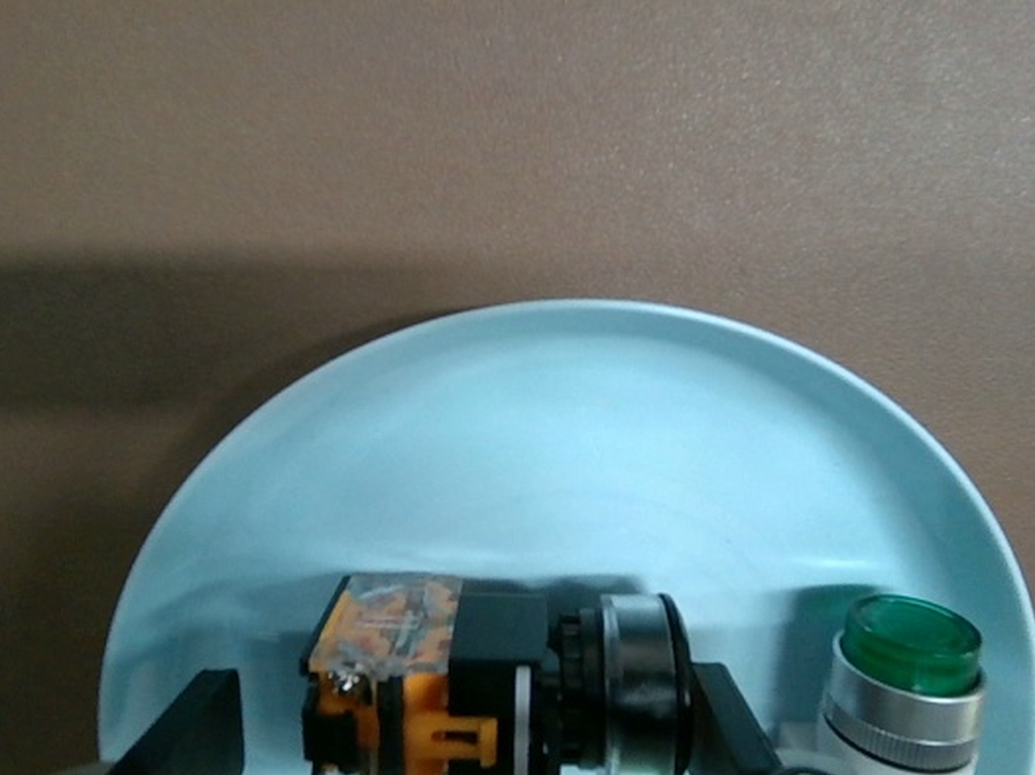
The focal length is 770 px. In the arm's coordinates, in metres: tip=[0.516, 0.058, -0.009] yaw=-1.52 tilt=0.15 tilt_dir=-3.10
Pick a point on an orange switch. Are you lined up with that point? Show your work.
Orange switch: pixel (488, 703)
Where the gripper would land: (468, 683)
Offset right in the picture: about 0.007 m
Offset up in the picture: about 0.019 m (measured parallel to the ground, though from here the point appears below the landing spot)
Picture right, in the arm's axes = (cos(yaw), sin(yaw)) = (cos(-1.52), sin(-1.52)) = (0.051, -0.999)
Picture up, in the arm's axes = (-sin(yaw), cos(yaw)) = (0.999, 0.051)
Move = offset right * picture right + offset up * picture up = 0.007 * (0.051, -0.999) + 0.019 * (0.999, 0.051) = (0.019, -0.006) m
Goal = tip + move = (0.516, 0.058) + (0.019, -0.006) = (0.535, 0.052) m
Distance to move = sqrt(0.019^2 + (-0.006)^2) = 0.01992 m
Lined up (within 0.02 m)? 0.01992 < 0.02, so yes
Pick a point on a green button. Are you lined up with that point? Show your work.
Green button: pixel (902, 691)
Where the gripper would land: (468, 683)
Offset right in the picture: about 0.082 m
Offset up in the picture: about 0.012 m
Picture right, in the arm's axes = (cos(yaw), sin(yaw)) = (cos(-1.52), sin(-1.52)) = (0.051, -0.999)
Picture up, in the arm's axes = (-sin(yaw), cos(yaw)) = (0.999, 0.051)
Move = offset right * picture right + offset up * picture up = 0.082 * (0.051, -0.999) + 0.012 * (0.999, 0.051) = (0.016, -0.081) m
Goal = tip + move = (0.516, 0.058) + (0.016, -0.081) = (0.532, -0.023) m
Distance to move = sqrt(0.016^2 + (-0.081)^2) = 0.083 m
Lined up (within 0.02 m)? 0.083 >= 0.02, so no
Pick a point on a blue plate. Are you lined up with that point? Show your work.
Blue plate: pixel (530, 408)
Where the gripper would land: (468, 683)
Offset right in the picture: about 0.015 m
Offset up in the picture: about 0.061 m
Picture right, in the arm's axes = (cos(yaw), sin(yaw)) = (cos(-1.52), sin(-1.52)) = (0.051, -0.999)
Picture up, in the arm's axes = (-sin(yaw), cos(yaw)) = (0.999, 0.051)
Move = offset right * picture right + offset up * picture up = 0.015 * (0.051, -0.999) + 0.061 * (0.999, 0.051) = (0.062, -0.012) m
Goal = tip + move = (0.516, 0.058) + (0.062, -0.012) = (0.578, 0.046) m
Distance to move = sqrt(0.062^2 + (-0.012)^2) = 0.063 m
Lined up (within 0.02 m)? 0.063 >= 0.02, so no
